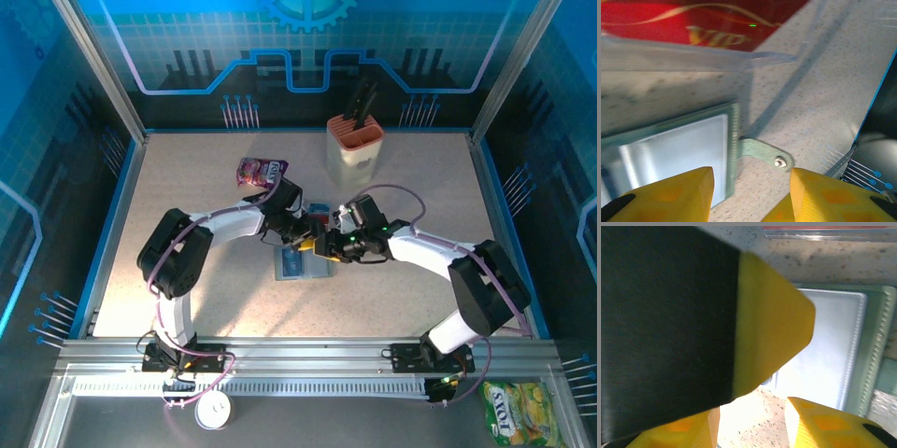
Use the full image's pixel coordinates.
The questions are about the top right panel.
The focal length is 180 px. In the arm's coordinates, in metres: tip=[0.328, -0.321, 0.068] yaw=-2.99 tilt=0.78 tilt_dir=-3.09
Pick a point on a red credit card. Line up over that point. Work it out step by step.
Red credit card: at (693, 23)
Spot straight below the gripper: (705, 137)
Gap right in the image ≈ -0.007 m
Gap up in the image ≈ 0.071 m
Image right, in the arm's axes = (cos(yaw), sin(yaw)) = (cos(-2.99), sin(-2.99)) = (-0.989, -0.151)
Image up, in the arm's axes = (-sin(yaw), cos(yaw)) = (0.151, -0.989)
Move = gap right * image right + gap up * image up = -0.007 * (-0.989, -0.151) + 0.071 * (0.151, -0.989) = (0.018, -0.069) m
Target = tip + move = (0.328, -0.321) + (0.018, -0.069) = (0.346, -0.390) m
Length of the move = sqrt(0.018^2 + (-0.069)^2) = 0.071 m
Lined up before the move (within 0.02 m)? 0.071 >= 0.02, so no
